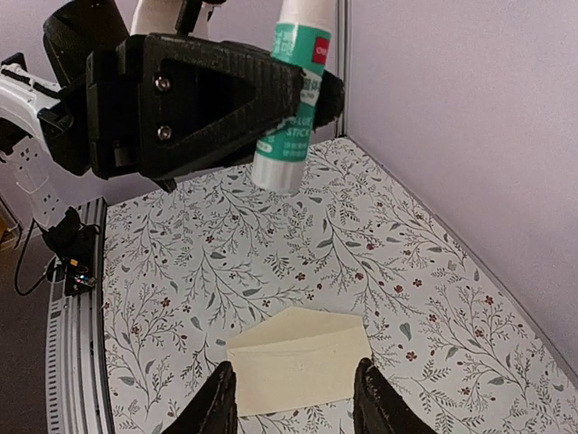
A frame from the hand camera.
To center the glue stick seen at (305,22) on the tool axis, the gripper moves 4 mm right and 107 mm up.
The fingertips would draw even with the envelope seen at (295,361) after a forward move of 231 mm.
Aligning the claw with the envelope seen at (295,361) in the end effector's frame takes 8 mm right and 291 mm down.
